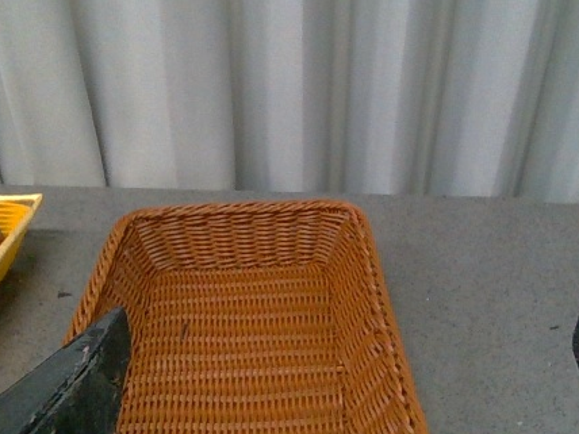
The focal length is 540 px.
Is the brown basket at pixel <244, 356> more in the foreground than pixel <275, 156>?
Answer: Yes
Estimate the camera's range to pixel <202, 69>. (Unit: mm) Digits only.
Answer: 634
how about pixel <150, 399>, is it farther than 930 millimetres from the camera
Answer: No
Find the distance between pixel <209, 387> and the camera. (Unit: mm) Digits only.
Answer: 427
